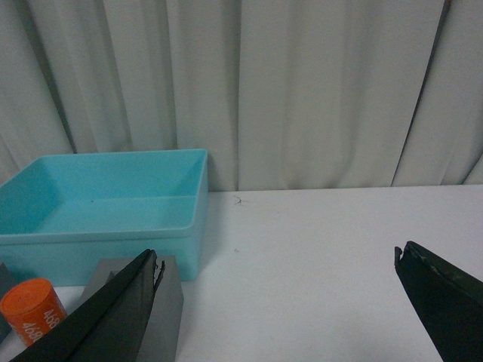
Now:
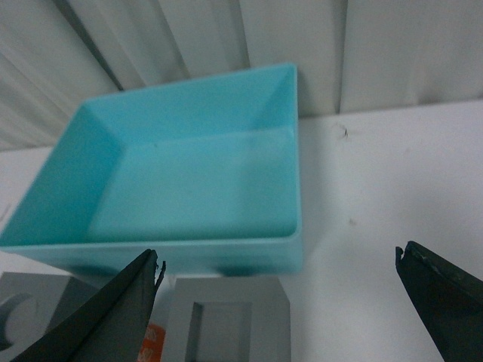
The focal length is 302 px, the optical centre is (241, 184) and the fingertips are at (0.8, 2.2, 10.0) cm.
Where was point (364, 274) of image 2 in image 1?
[240, 280]
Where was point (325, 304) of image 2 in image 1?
[210, 298]
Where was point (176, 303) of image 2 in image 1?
[97, 271]
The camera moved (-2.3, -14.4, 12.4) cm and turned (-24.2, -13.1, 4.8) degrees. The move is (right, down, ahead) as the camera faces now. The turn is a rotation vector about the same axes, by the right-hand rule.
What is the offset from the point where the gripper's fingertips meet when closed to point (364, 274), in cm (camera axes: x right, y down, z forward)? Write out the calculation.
In image 1: (240, 280)
Lens distortion: small
With the camera's turn undone = (240, 280) rotated by (24.2, 13.1, -4.8) degrees = (312, 146)
Parallax in y = 146 - 274 = -128 px
Pixels from centre = 146 - 184 = -38 px
Depth = (focal length * move down - pixels from centre * move ahead) / parallax = (302 * (-14.4) - (-38) * 12.4) / (-128) = (-4348.8 - (-471.2)) / (-128) = -3877.6 / (-128) = 30.3 cm
Right of the camera = (x - centre x) * depth / focal length = (364 - 241) * 30.3 / 302 = 12.3 cm
Down from the camera = (y - centre y) * depth / focal length = (274 - 184) * 30.3 / 302 = 9.0 cm
Offset = (right, down, depth) - fingertips = (12.3, 9.0, 30.3) - (0.8, 2.2, 10.0) = (11.5, 6.8, 20.3) cm
If I closed now, would that point be between the fingertips? no
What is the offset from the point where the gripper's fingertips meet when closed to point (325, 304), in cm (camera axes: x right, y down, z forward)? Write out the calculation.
In image 1: (210, 298)
Lens distortion: small
With the camera's turn undone = (210, 298) rotated by (24.2, 13.1, -4.8) degrees = (284, 164)
Parallax in y = 164 - 304 = -140 px
Pixels from centre = 164 - 184 = -20 px
Depth = (focal length * move down - pixels from centre * move ahead) / parallax = (302 * (-14.4) - (-20) * 12.4) / (-140) = (-4348.8 - (-248)) / (-140) = -4100.8 / (-140) = 29.3 cm
Right of the camera = (x - centre x) * depth / focal length = (325 - 241) * 29.3 / 302 = 8.1 cm
Down from the camera = (y - centre y) * depth / focal length = (304 - 184) * 29.3 / 302 = 11.6 cm
Offset = (right, down, depth) - fingertips = (8.1, 11.6, 29.3) - (0.8, 2.2, 10.0) = (7.3, 9.4, 19.3) cm
If I closed now, would that point be between the fingertips? no
